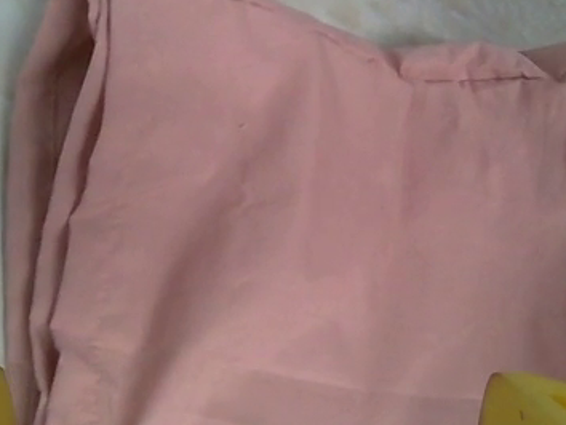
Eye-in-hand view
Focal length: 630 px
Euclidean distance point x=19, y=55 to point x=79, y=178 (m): 0.063
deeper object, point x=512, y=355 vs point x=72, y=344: point x=512, y=355
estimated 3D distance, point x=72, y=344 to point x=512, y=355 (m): 0.268
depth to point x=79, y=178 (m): 0.240
